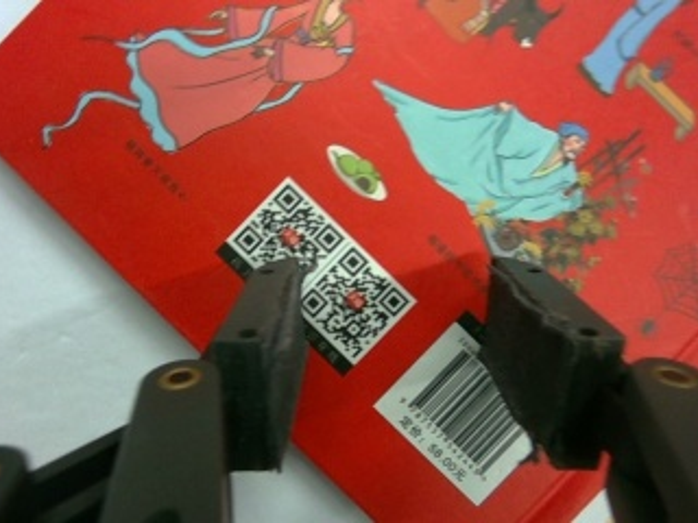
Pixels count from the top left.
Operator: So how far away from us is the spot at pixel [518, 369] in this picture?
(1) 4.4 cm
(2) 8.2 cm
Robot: 2
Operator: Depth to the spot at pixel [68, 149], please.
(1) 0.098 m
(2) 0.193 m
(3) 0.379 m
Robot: 1
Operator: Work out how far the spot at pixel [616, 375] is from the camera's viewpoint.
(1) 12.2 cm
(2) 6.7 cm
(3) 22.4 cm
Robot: 2
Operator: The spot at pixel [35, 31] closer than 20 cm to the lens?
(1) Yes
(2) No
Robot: 1
